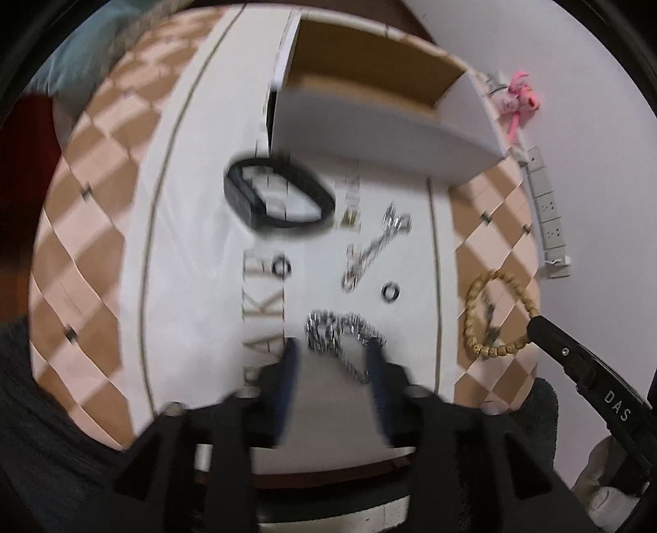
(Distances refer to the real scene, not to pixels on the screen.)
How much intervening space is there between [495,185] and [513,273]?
10.6cm

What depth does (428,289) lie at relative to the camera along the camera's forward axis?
0.196 meters

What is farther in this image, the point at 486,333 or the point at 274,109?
the point at 486,333

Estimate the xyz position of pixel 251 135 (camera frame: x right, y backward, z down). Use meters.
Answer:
(-0.064, -0.173, -0.116)

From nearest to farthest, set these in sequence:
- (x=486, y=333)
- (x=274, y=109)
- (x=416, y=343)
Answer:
(x=274, y=109) < (x=416, y=343) < (x=486, y=333)

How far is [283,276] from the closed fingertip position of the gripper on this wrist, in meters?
0.061

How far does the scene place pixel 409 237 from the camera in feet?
0.645

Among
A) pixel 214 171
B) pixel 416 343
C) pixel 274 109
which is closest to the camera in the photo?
pixel 274 109

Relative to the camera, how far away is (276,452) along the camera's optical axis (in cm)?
15.2

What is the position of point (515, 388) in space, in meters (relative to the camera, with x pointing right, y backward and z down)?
(0.219, -0.218, 0.130)

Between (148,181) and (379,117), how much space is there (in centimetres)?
17.4

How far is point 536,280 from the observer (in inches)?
9.53

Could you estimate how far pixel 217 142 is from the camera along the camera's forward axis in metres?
0.165

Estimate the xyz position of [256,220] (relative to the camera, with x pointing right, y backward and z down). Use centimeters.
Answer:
(-4.7, -15.0, -3.7)

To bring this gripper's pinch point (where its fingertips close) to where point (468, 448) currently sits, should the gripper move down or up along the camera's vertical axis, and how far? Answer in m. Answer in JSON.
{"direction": "down", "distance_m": 0.021}

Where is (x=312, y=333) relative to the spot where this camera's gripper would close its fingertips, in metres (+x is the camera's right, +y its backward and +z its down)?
(-0.012, -0.038, 0.002)

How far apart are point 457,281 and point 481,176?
0.138 m

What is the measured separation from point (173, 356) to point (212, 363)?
3.0 centimetres

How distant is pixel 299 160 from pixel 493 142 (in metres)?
0.167

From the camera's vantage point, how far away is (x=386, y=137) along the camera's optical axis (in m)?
0.154

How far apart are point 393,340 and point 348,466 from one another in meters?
0.115

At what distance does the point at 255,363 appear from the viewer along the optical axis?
0.512 ft

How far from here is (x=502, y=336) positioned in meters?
0.216

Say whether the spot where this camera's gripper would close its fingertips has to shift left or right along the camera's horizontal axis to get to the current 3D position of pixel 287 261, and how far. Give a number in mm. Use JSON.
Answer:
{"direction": "left", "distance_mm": 29}

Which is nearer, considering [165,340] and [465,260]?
[165,340]

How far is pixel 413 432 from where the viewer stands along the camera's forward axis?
0.064 metres

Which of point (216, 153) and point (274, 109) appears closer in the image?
point (274, 109)
